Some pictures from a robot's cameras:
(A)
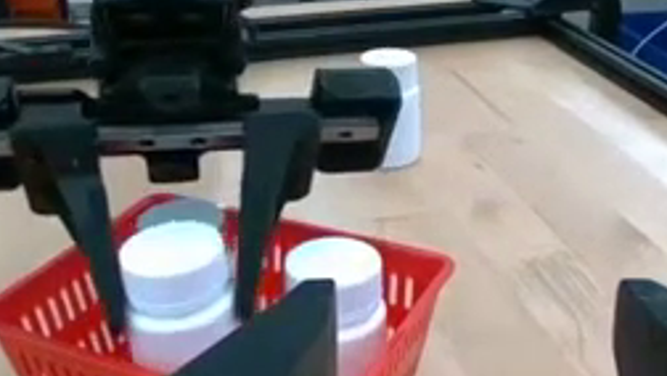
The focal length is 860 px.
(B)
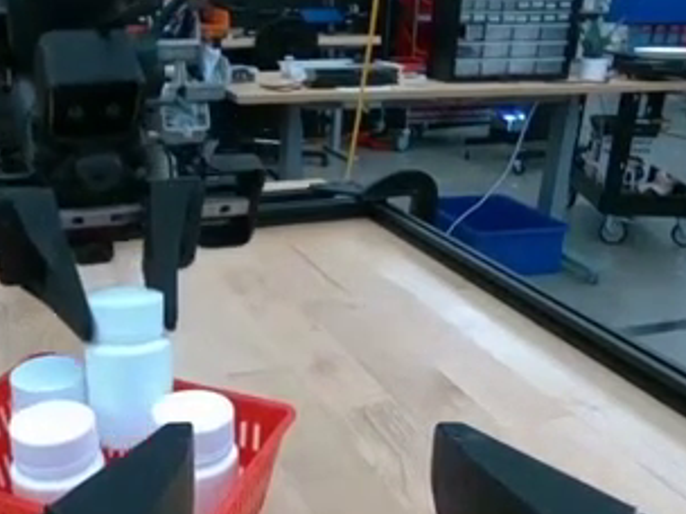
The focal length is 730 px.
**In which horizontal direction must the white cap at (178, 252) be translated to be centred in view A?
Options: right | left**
right

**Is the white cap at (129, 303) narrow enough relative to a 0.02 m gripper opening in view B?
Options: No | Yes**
No

